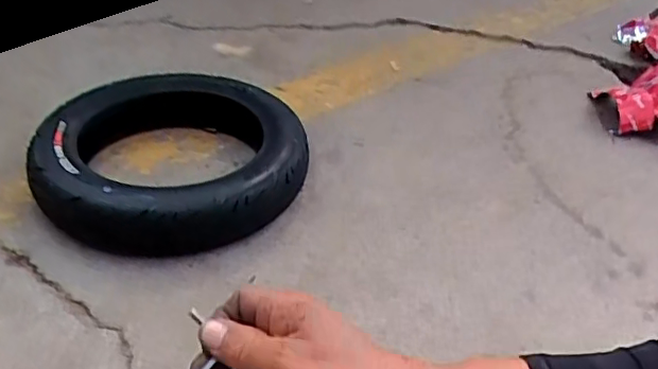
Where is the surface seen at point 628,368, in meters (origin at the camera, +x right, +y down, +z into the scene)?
(0.160, 0.098, 0.325)

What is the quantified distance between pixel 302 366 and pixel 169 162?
61.6 centimetres

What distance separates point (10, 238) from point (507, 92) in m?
0.883

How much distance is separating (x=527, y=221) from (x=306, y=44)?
0.514 metres

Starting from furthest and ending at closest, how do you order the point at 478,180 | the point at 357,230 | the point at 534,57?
the point at 534,57 → the point at 478,180 → the point at 357,230

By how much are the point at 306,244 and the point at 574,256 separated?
0.357 metres

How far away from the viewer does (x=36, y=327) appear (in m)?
0.635

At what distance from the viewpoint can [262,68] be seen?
3.592 ft

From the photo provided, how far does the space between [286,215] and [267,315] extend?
1.488 feet

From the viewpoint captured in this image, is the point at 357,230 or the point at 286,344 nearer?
the point at 286,344

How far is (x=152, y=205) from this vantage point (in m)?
0.685

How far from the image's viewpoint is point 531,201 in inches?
35.20

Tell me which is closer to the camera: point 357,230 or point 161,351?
point 161,351

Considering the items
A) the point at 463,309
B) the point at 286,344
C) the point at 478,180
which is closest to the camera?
the point at 286,344

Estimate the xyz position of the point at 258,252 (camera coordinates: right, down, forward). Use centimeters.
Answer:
(-8.6, 8.3, 74.0)

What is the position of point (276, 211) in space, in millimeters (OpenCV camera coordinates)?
(-68, 35, 783)

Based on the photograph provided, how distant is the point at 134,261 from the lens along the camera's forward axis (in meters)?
0.712

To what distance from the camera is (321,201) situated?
0.833m

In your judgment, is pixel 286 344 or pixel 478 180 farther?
pixel 478 180

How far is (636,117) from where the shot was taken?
1.087 metres

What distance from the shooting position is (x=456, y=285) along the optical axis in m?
0.742

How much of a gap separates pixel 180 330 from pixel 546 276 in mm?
452

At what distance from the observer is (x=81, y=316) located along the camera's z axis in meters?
0.646
